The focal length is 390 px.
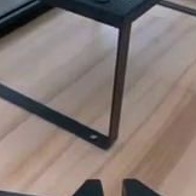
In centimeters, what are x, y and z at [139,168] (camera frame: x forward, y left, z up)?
(34.2, -3.6, -6.2)

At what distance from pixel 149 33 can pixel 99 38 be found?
6.9 cm

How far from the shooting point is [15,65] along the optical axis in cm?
45.7

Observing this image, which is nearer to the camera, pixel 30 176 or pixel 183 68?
pixel 30 176

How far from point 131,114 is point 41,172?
0.381ft

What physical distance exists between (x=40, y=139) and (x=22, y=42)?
179 mm

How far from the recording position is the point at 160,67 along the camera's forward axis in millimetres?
472

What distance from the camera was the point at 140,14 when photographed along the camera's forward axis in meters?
0.292

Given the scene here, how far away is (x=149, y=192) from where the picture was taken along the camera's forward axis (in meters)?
0.093

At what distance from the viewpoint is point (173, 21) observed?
566mm

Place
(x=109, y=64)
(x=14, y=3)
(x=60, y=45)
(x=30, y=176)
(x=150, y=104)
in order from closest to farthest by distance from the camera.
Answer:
(x=30, y=176) → (x=150, y=104) → (x=109, y=64) → (x=60, y=45) → (x=14, y=3)

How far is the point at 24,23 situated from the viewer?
53.7 cm

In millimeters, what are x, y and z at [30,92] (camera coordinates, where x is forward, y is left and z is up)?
(420, 73, 5)

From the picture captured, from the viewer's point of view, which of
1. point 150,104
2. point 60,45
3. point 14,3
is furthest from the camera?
point 14,3

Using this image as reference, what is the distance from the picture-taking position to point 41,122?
1.254ft

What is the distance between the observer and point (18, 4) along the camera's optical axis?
21.31 inches

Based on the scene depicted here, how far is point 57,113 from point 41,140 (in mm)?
42

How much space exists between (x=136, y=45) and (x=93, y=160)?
20.8 centimetres

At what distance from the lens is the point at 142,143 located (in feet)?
1.203

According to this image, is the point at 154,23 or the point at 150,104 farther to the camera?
the point at 154,23

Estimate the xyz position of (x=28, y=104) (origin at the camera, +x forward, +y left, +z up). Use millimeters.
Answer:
(401, 72, -7)

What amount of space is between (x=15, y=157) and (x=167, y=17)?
33.0 cm

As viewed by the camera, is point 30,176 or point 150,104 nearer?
point 30,176
